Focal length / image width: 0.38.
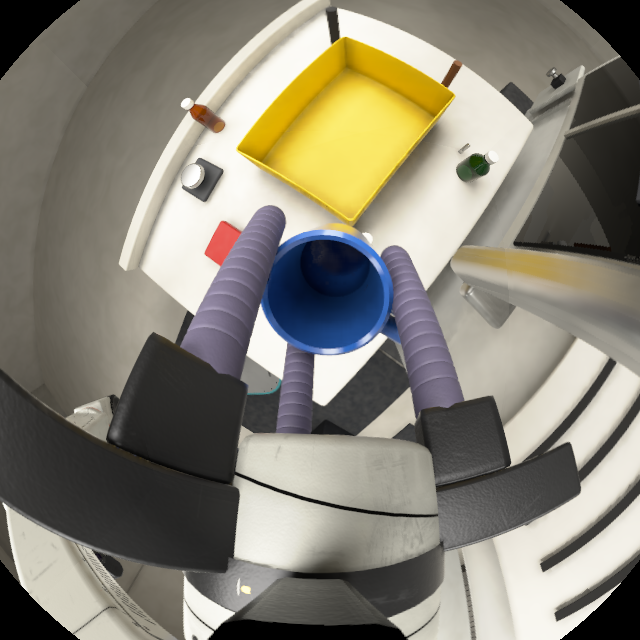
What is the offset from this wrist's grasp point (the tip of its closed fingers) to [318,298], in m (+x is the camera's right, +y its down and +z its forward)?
(-0.003, 0.019, 0.027)

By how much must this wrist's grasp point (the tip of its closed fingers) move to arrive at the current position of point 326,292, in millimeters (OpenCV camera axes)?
(3, 14, 34)

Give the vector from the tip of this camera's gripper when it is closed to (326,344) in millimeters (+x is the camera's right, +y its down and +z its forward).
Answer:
(1, 46, -17)

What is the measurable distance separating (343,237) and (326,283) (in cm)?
7.8

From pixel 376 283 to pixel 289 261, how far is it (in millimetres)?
50

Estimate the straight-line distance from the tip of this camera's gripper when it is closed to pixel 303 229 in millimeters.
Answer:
433

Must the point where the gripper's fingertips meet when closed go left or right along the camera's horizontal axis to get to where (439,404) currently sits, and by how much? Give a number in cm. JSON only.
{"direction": "right", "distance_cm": 3.2}

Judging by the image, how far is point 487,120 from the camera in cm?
36.7

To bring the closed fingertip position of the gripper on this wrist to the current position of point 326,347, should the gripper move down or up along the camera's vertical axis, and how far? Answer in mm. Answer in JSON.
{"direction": "down", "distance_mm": 47}

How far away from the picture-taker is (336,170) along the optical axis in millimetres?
475

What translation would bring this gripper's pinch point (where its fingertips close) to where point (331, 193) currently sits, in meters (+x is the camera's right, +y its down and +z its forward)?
(0.024, -0.253, 0.357)

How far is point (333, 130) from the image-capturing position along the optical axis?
1.453ft

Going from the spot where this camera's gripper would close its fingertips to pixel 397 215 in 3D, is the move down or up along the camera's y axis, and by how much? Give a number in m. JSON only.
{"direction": "up", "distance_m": 0.204}

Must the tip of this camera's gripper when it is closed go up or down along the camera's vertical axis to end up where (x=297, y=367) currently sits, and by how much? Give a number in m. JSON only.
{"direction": "down", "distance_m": 0.058}

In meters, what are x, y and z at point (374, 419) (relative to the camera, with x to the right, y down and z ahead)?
(0.405, 0.740, 1.659)

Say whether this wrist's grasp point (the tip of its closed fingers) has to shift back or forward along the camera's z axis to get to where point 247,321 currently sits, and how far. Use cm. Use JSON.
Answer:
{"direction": "back", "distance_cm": 7.6}

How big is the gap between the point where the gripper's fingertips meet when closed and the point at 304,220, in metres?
0.44

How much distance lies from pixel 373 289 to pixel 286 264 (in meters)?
0.05

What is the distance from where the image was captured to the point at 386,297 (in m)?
0.10

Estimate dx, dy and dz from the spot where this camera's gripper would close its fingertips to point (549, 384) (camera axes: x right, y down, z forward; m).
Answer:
(0.256, 0.106, 0.040)
